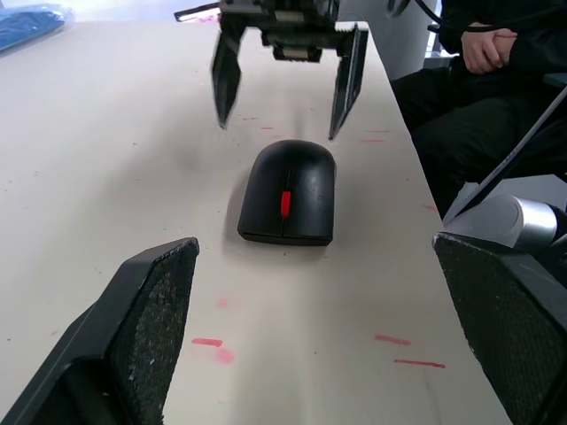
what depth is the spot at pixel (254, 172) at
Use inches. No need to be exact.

10 in.

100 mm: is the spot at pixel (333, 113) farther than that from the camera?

Yes.

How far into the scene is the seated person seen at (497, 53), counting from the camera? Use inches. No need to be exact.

32 in.

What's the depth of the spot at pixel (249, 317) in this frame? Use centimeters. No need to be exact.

18 cm.

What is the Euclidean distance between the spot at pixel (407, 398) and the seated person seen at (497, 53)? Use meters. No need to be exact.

0.92 m.

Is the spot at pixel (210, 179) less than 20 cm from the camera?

No.

